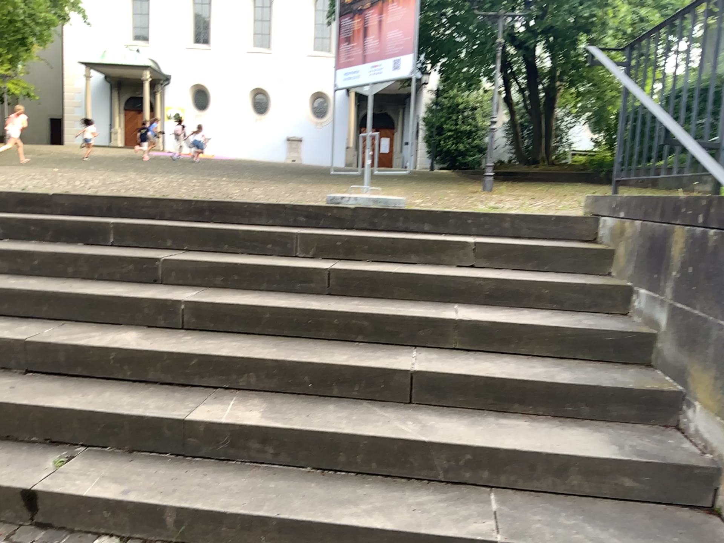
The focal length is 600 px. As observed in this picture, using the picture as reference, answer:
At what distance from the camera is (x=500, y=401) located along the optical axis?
2.32 m

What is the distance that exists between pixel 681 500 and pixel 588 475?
0.30m

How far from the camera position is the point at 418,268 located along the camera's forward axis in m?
3.25

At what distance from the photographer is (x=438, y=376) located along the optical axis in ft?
8.02

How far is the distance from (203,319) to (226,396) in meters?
0.60

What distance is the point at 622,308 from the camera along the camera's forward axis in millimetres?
2836

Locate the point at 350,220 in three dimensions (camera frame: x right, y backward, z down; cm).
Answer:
(-3, -368, -31)

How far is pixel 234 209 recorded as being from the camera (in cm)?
385

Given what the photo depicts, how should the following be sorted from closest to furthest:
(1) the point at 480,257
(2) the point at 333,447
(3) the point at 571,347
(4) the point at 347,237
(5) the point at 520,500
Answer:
(5) the point at 520,500 < (2) the point at 333,447 < (3) the point at 571,347 < (1) the point at 480,257 < (4) the point at 347,237

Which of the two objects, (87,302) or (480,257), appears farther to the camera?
(480,257)

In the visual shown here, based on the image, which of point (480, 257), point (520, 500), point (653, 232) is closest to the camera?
point (520, 500)

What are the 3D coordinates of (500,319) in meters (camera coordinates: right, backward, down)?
(0.67, -2.79, 0.22)

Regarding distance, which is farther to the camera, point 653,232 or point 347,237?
point 347,237

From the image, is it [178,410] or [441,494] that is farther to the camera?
[178,410]

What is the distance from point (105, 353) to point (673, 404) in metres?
2.31

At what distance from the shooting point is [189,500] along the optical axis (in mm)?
1943

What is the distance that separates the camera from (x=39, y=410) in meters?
2.36

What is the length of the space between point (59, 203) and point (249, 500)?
283cm

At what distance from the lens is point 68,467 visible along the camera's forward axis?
2084 mm

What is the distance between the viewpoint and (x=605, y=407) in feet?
7.43

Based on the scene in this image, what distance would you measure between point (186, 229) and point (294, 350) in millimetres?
1352

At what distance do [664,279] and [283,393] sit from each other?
5.63 ft

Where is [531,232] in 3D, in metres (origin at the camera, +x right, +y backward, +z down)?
(0.99, -3.42, -0.23)
